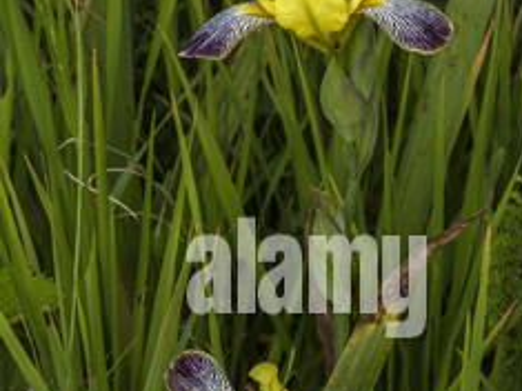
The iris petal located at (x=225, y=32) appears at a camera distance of 54.2 cm.
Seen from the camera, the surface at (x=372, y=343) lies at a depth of 53.1 cm.
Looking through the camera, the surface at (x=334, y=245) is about 53.7 cm away.
